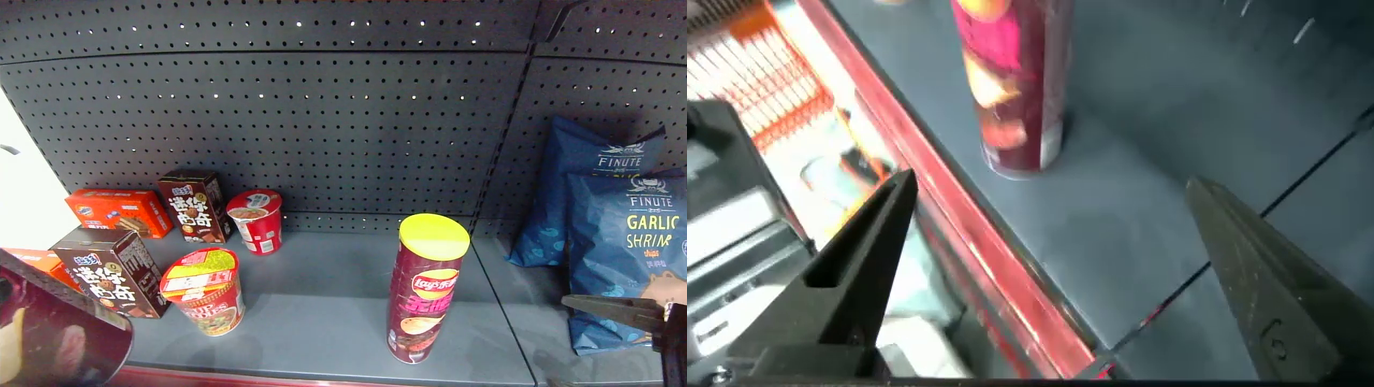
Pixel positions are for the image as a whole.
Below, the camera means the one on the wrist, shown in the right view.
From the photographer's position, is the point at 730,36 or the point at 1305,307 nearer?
the point at 1305,307

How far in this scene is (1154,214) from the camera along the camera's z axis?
0.265 m

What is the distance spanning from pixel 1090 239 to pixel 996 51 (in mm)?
146

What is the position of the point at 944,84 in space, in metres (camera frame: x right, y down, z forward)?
(-0.085, -0.104, 0.343)

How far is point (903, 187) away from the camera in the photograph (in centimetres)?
10.8

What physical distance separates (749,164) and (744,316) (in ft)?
0.608

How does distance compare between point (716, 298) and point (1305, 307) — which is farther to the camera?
point (716, 298)

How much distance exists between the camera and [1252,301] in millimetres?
86

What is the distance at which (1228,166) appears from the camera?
284 millimetres

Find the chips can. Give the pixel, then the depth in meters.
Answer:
(1014, 80), 0.190 meters

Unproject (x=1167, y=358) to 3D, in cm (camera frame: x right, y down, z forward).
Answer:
(8.4, 10.4, 21.6)

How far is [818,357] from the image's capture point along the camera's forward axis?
0.060 m

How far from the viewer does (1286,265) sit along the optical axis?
0.080 meters

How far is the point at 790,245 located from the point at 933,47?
27.5cm

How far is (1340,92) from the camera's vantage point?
11.62 inches

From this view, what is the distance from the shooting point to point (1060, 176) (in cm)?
28.4

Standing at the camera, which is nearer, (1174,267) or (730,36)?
(1174,267)

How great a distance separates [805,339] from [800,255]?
1.324 feet
